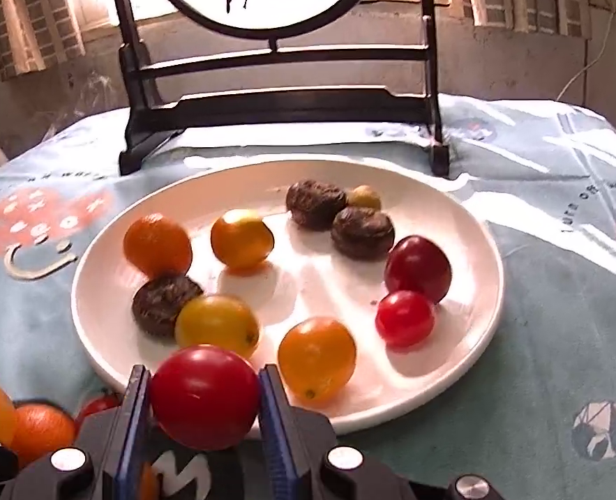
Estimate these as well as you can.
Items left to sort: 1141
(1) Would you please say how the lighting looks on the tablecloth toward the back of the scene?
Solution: Bright, with strong sunlit patches.
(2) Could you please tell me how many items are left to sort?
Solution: 1141 items
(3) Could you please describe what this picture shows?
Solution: A gripper holds a shiny red tomato-like fruit in front of a white plate of small orange, yellow and red fruits and dark, wrinkled pieces, on a printed blue-grey tablecloth.
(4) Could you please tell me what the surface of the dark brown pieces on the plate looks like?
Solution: They look rough and wrinkled.
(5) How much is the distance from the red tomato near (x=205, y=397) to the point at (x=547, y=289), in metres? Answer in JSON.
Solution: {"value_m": 0.223}
